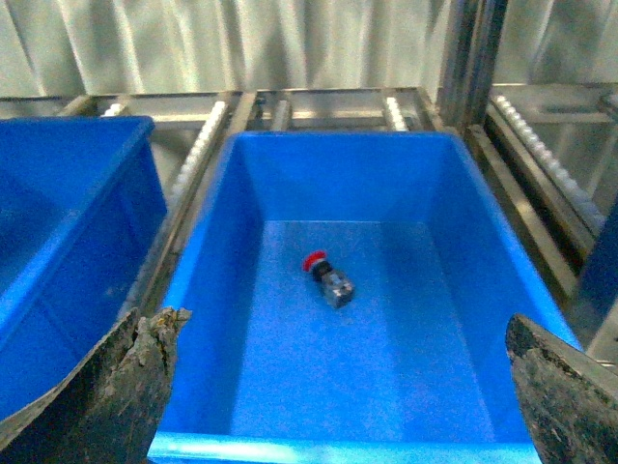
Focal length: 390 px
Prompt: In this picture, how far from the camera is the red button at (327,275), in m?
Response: 0.552 meters.

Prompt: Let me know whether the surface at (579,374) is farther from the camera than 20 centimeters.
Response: No.

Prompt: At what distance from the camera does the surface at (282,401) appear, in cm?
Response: 44.2 centimeters.

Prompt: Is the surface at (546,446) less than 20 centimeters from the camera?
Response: Yes.

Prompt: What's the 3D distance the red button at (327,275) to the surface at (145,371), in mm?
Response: 474 millimeters.

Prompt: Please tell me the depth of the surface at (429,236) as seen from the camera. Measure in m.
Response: 0.655 meters.

